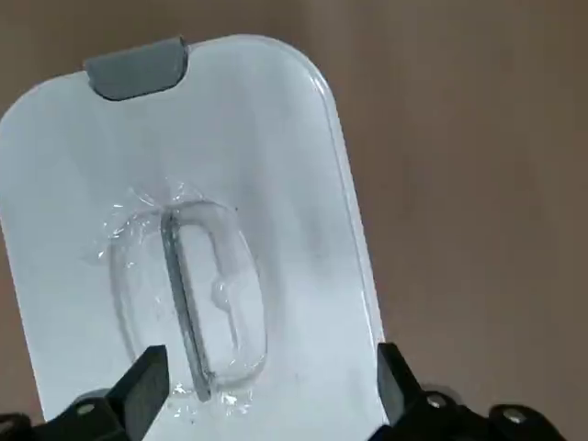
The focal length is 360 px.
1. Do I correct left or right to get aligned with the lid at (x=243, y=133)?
Left
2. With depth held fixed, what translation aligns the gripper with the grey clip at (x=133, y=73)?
Left by 0.092 meters / up by 0.139 meters
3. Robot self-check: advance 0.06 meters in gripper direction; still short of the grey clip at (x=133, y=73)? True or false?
True
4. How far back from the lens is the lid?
~0.221 meters
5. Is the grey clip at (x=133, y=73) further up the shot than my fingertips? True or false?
True
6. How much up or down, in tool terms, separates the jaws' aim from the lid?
Up by 0.101 meters
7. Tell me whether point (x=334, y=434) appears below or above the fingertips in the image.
Below
